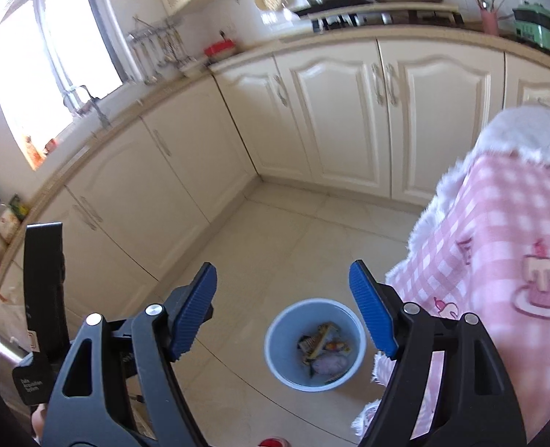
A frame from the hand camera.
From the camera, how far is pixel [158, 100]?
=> 76.9 cm
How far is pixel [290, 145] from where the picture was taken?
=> 101.8 cm
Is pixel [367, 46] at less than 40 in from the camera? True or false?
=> true
